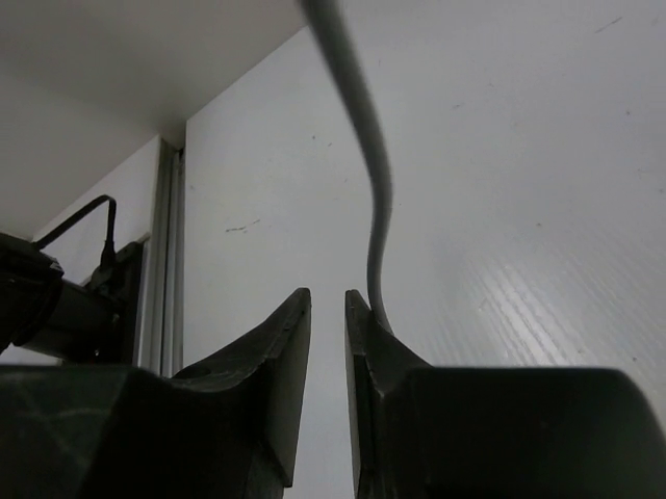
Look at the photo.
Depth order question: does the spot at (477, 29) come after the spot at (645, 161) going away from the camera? Yes.
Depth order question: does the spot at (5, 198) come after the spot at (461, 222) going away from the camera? Yes.
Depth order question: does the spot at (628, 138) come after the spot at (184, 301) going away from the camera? No.
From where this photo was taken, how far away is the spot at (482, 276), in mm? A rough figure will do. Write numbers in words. Two hundred twenty-one millimetres.
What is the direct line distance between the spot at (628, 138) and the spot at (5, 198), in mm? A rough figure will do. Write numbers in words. Seven hundred nineteen millimetres.
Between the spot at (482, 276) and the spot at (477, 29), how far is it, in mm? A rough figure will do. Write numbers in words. Two hundred twenty-two millimetres.
